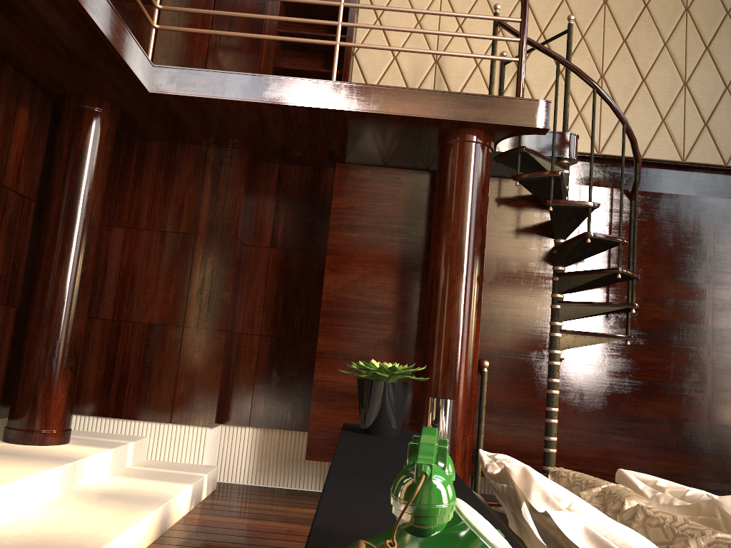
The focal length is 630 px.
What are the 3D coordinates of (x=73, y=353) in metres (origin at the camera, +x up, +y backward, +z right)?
(-0.43, -3.45, -1.59)

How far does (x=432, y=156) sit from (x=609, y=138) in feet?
4.68

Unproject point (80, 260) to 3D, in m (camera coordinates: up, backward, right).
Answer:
(0.08, -3.48, -1.57)

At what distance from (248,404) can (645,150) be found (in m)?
3.30

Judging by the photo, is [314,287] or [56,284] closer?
[56,284]

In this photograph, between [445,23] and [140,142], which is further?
[445,23]

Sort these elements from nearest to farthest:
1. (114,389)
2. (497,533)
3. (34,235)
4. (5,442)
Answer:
(497,533) → (5,442) → (34,235) → (114,389)

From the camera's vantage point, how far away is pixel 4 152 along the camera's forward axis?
328 cm

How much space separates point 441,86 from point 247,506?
310 centimetres

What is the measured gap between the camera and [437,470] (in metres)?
0.49

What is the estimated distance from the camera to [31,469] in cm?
270

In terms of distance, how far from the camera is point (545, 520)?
1068 millimetres

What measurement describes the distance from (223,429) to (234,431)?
0.07 meters

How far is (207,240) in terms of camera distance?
4144mm

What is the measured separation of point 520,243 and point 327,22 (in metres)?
1.71

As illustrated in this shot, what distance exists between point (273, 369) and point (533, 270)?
1823 mm

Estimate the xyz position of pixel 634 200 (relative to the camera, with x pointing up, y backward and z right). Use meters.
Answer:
(0.45, -3.87, 1.64)

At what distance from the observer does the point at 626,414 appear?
3.70 meters

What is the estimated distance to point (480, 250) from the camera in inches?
137

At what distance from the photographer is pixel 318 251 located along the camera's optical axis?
439 cm

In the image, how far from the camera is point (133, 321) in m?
4.07

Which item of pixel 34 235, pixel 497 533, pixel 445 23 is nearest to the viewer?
pixel 497 533
